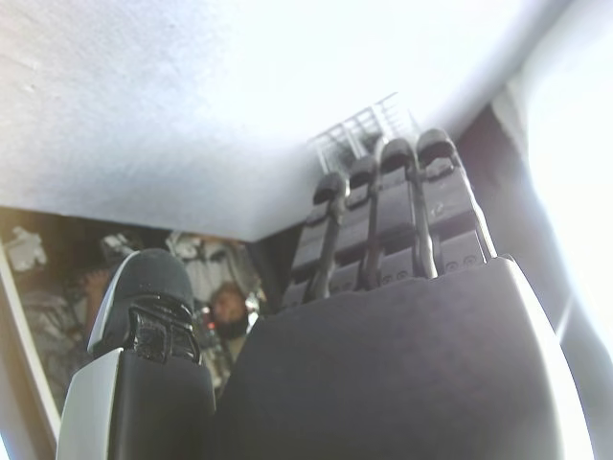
Say how much deeper the spot at (527, 124) sits than the spot at (572, 52). I need it in centimetres.
=> 15.4
I need to know which of the spot at (102, 164) and the spot at (190, 34) is farther from the camera.
=> spot at (102, 164)
The spot at (116, 130) and the spot at (71, 208): which one is nearer to the camera?
=> spot at (116, 130)
I'd like the distance from the camera to the spot at (66, 149). I need it in centimetres.
=> 25.2
Estimate how far the spot at (116, 130) lies from the spot at (102, 164) in the physical scene. I need it in centimetres.
=> 5.5
